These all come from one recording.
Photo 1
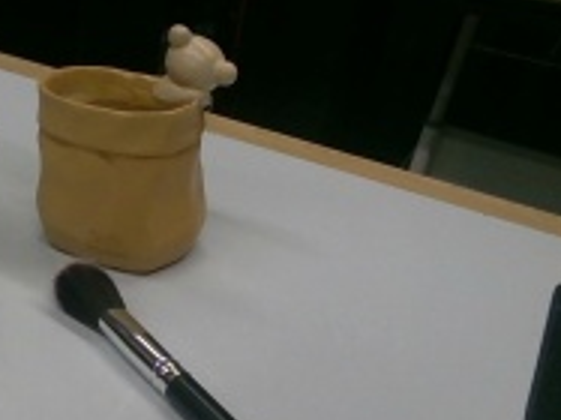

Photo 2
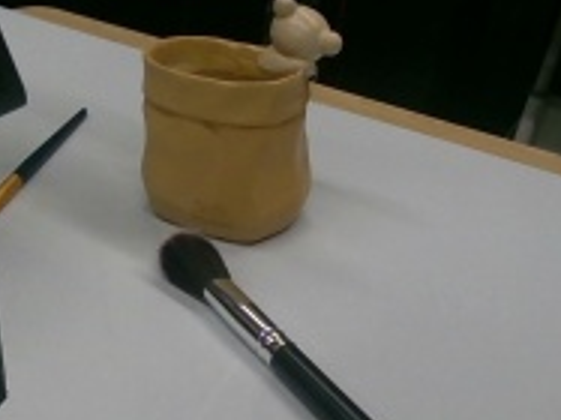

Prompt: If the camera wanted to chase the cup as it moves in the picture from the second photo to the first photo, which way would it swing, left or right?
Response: left

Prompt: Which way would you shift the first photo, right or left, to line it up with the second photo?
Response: right

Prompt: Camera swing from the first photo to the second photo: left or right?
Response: left

